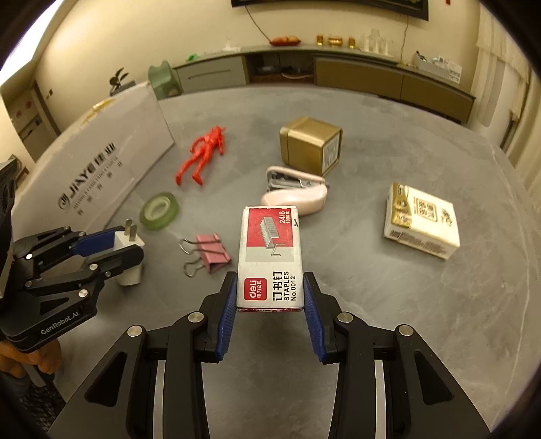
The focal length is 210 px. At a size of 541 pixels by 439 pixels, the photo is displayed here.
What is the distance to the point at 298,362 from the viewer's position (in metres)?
0.119

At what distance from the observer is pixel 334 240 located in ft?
0.559

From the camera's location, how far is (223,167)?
248mm

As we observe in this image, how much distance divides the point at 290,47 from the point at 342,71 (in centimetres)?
39.1

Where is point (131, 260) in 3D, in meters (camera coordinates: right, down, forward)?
(-0.112, 0.030, 0.144)

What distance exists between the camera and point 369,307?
0.439 feet

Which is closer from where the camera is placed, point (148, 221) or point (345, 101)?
point (148, 221)

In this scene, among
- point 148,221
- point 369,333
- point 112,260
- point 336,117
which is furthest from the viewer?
point 336,117

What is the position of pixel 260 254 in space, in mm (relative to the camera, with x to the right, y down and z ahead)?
(-4, 18, 123)

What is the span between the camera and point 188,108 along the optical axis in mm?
412

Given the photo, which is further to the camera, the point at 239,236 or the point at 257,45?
the point at 257,45

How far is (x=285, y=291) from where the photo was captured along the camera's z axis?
11.1 cm

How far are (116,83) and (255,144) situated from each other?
2482 millimetres

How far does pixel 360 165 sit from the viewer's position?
0.726ft

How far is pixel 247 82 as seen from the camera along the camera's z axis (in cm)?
125.5

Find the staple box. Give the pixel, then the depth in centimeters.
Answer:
(269, 260), 12.1 centimeters

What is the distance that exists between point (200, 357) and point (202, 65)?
172.5cm

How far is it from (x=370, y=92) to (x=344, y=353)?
1452 millimetres
